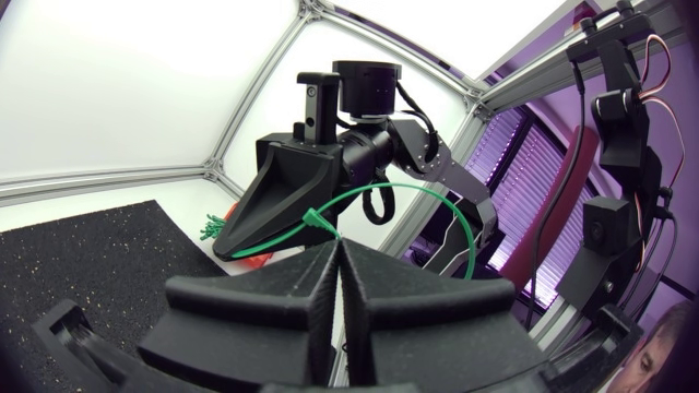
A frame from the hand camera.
Is the spot at pixel [374, 142] more distant from the camera than 0.095 m?
(1) Yes (2) No
Answer:
(1)
Which sits in front relative to the camera, the spot at pixel [372, 145] or the spot at pixel [489, 176]?
(1) the spot at pixel [489, 176] (2) the spot at pixel [372, 145]
Answer:
(2)
What's the z-distance of the spot at pixel [541, 128] from the camera?
(1) 4.6 m (2) 10.0 m (3) 2.1 m
Answer:
(3)
